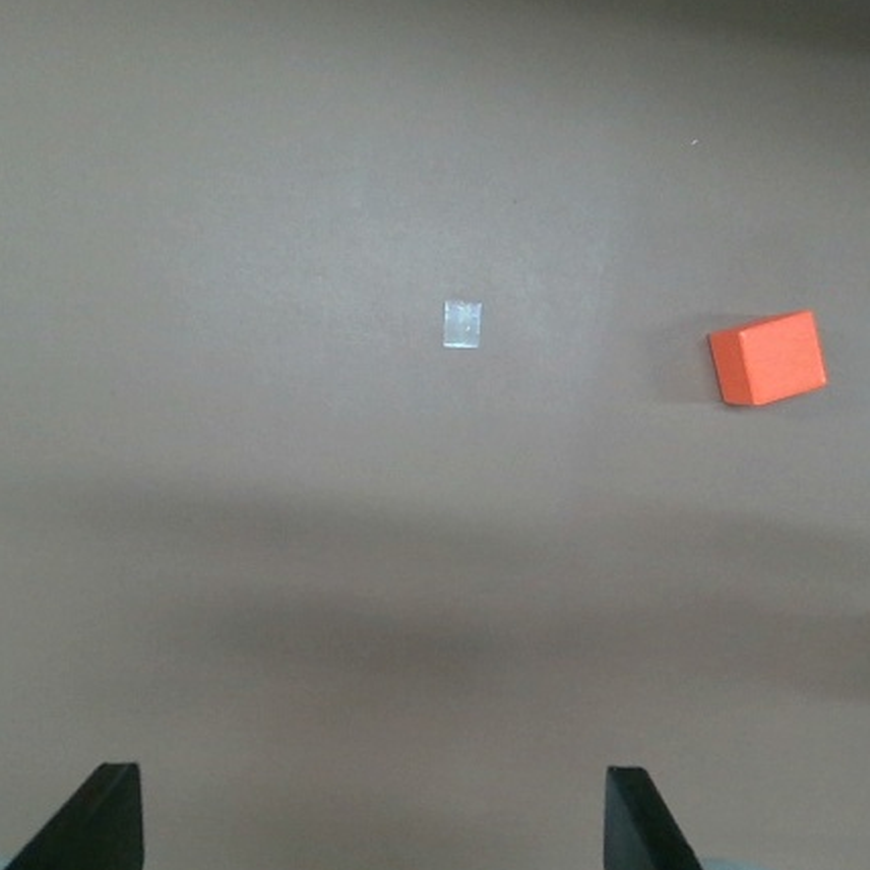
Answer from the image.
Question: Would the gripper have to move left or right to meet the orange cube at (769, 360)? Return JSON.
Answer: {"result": "right"}

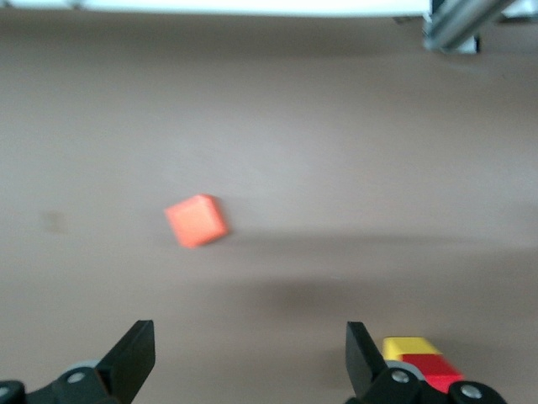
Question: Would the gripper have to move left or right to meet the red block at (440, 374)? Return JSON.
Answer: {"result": "right"}

